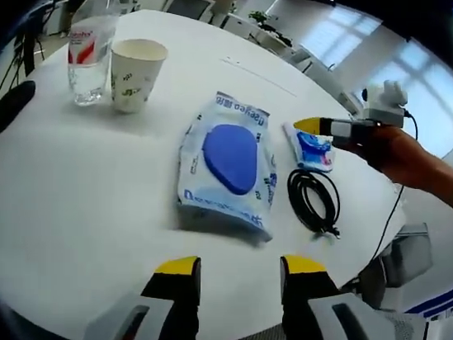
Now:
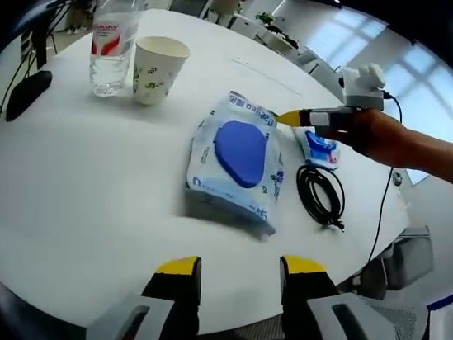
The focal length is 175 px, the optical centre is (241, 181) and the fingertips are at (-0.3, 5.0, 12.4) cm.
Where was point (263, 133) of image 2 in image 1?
[254, 134]
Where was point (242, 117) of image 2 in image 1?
[230, 119]
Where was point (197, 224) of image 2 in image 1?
[191, 237]
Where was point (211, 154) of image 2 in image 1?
[201, 163]
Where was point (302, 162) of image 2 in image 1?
[294, 166]
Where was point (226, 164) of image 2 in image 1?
[217, 172]
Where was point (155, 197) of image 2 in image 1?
[143, 211]
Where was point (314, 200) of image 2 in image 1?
[307, 206]
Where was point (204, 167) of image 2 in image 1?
[194, 177]
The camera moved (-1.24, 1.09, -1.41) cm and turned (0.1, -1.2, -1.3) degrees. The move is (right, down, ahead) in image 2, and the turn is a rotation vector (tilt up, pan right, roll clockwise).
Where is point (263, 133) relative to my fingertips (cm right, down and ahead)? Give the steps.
Match in image 1: (254, 134)
Lens distortion: small
Corrected for the turn = (254, 134) rotated by (-0.1, 1.2, 1.3) degrees = (259, 135)
Disparity in x = 259 - 263 = -4 px, too small to triangulate
Depth ≈ 26.0 cm
Right of the camera ≈ 3.4 cm
Down from the camera ≈ -7.5 cm
From the fingertips = (right, down, depth) - fingertips = (3.4, -7.5, 26.0) - (-0.3, 5.0, 12.4) = (3.7, -12.5, 13.6) cm
Would closing now pinch that exact spot? no
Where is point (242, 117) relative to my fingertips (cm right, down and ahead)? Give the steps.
Match in image 1: (230, 119)
Lens distortion: small
Corrected for the turn = (230, 119) rotated by (-0.1, 1.2, 1.3) degrees = (235, 119)
Disparity in x = 235 - 242 = -7 px, too small to triangulate
Depth ≈ 25.0 cm
Right of the camera ≈ 0.1 cm
Down from the camera ≈ -9.7 cm
From the fingertips = (right, down, depth) - fingertips = (0.1, -9.7, 25.0) - (-0.3, 5.0, 12.4) = (0.4, -14.7, 12.6) cm
Would closing now pinch that exact spot? no
